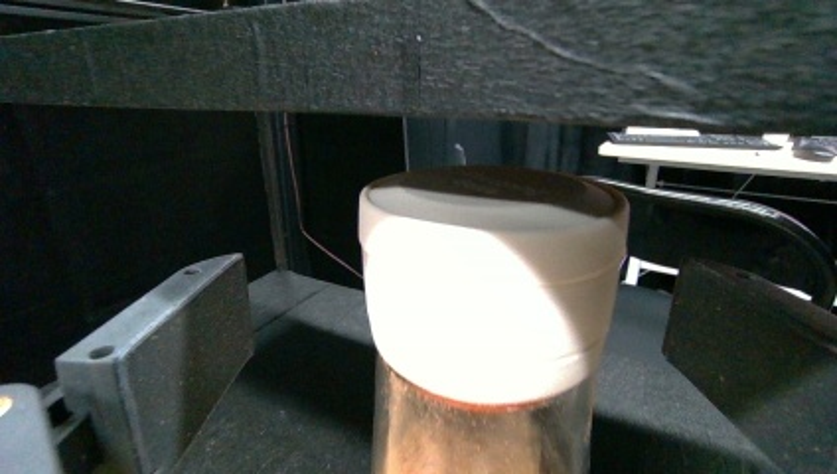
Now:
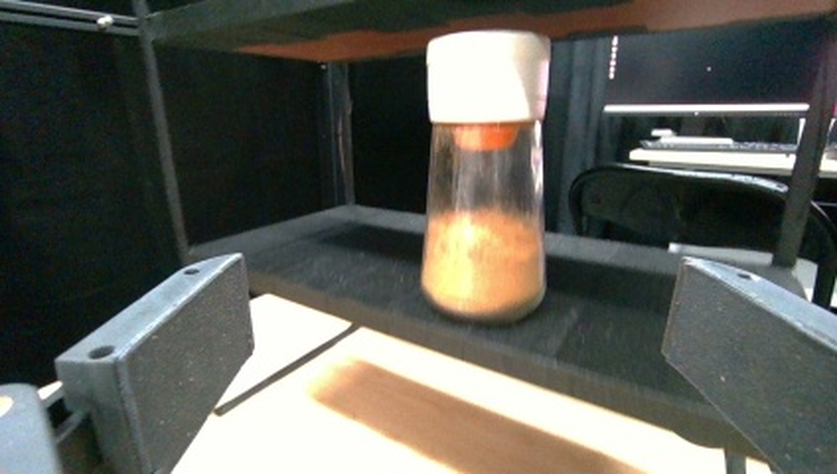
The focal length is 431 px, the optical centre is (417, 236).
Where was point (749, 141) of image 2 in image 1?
[715, 133]
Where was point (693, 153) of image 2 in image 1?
[663, 148]
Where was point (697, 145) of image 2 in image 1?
[666, 138]
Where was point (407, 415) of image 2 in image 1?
out of view
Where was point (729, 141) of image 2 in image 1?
[696, 133]
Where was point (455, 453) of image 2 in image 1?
out of view
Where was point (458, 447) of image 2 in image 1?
out of view
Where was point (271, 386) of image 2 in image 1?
out of view
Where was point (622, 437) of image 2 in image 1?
out of view
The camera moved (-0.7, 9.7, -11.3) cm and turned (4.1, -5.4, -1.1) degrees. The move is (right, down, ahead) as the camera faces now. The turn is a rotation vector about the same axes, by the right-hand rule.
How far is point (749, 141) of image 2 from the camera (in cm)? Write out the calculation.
Same point in image 1: (715, 133)
Lens distortion: small
Without the rotation = (715, 133) rotated by (-4.1, 5.4, 1.1) degrees = (776, 165)
Disparity in x = 776 - 749 = 27 px
Pixels from centre = 776 - 417 = 359 px
Depth = (focal length * move right - pixels from centre * move ahead) / disparity = (431 * (-0.7) - 359 * (-11.3)) / 27 = (-301.7 - (-4056.7)) / 27 = 3755 / 27 = 139.1 cm
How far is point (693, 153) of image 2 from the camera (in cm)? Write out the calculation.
Same point in image 1: (663, 148)
Lens distortion: small
Without the rotation = (663, 148) rotated by (-4.1, 5.4, 1.1) degrees = (718, 181)
Disparity in y = 181 - 153 = 28 px
Pixels from centre = 181 - 236 = -55 px
Depth = (focal length * move down - pixels from centre * move ahead) / disparity = (431 * 9.7 - (-55) * (-11.3)) / 28 = (4180.7 - 621.5) / 28 = 3559.2 / 28 = 127.1 cm
